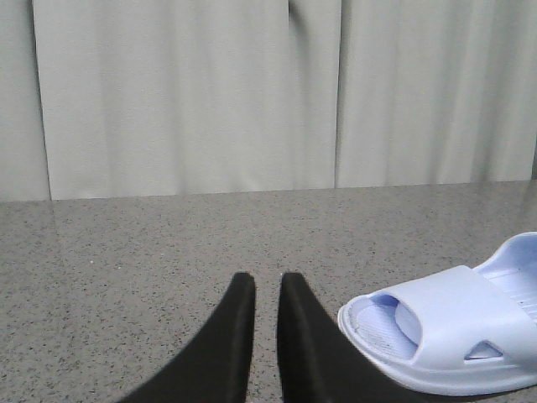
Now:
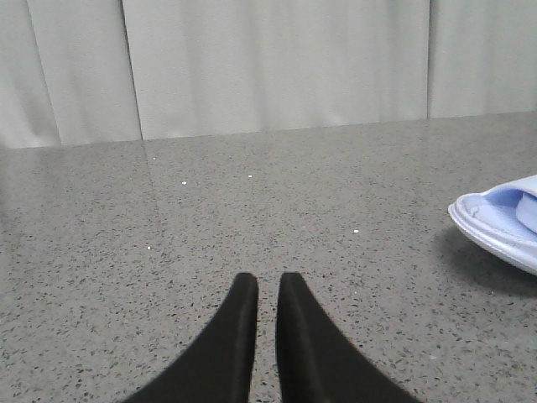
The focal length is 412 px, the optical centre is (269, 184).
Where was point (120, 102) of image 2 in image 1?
[27, 162]
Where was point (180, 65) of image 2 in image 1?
[97, 129]
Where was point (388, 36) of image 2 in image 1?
[301, 113]
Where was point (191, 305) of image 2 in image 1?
out of view
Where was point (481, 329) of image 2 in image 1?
out of view
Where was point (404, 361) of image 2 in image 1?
out of view
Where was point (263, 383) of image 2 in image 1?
out of view
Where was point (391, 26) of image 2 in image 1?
[304, 104]
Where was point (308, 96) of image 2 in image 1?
[226, 161]
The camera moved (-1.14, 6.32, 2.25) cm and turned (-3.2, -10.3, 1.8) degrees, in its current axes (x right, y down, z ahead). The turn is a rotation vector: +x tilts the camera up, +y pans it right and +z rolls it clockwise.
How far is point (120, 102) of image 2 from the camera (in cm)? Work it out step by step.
In image 1: (27, 162)
Lens distortion: small
Corrected for the turn = (27, 162) rotated by (3.2, 10.3, -1.8) degrees = (116, 147)
Parallax in y = 147 - 102 = 45 px
Pixels from centre = 147 - 184 = -37 px
Depth = (focal length * move down - pixels from centre * move ahead) / parallax = (412 * 6.32 - (-37) * 2.25) / 45 = (2603.84 - (-83.25)) / 45 = 2687.09 / 45 = 59.7 cm
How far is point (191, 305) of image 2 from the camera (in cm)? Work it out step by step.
In image 1: out of view, so can't triangulate
Depth by eye: about 26.0 cm
